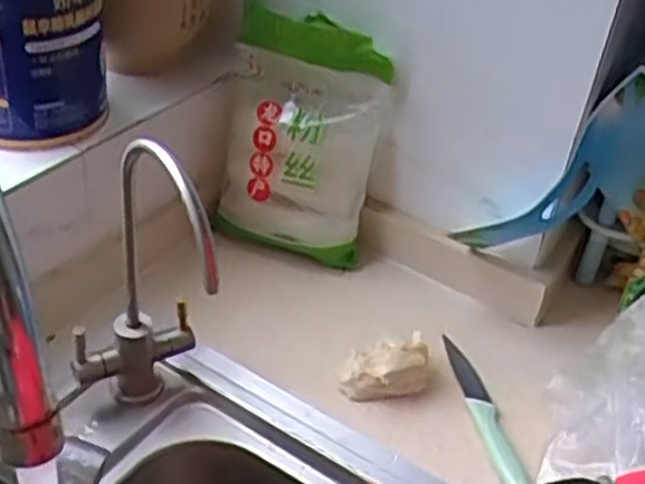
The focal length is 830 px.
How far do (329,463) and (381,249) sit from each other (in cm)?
25.5

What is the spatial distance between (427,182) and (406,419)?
230mm

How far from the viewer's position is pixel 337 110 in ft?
2.476

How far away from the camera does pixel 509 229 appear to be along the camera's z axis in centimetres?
72.6

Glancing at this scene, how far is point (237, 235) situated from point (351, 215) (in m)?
0.112

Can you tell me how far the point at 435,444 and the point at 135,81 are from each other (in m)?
0.411

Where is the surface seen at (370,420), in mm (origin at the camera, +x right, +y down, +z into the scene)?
(38, 142, 657)

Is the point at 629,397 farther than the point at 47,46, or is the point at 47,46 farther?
the point at 47,46

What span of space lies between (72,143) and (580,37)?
0.427 metres

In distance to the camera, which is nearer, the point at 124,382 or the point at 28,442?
the point at 28,442

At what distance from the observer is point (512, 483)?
0.610 m

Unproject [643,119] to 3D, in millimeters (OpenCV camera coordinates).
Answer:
(260, -100, 683)

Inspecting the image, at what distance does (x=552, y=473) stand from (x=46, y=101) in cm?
45.5

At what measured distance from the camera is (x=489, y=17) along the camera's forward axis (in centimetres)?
70.2

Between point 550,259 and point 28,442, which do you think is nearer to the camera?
point 28,442

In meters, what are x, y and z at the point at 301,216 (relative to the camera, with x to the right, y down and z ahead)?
(-0.020, -0.024, 0.769)

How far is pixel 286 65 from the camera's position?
0.740 metres

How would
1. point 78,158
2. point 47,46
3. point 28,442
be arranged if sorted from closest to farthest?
point 28,442 → point 47,46 → point 78,158

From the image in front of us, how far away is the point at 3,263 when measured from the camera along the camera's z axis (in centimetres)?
28.2

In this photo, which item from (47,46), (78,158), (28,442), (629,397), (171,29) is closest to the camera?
(28,442)

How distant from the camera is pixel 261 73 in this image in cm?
76.3

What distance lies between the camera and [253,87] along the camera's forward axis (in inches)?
30.76

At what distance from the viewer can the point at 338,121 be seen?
29.56 inches
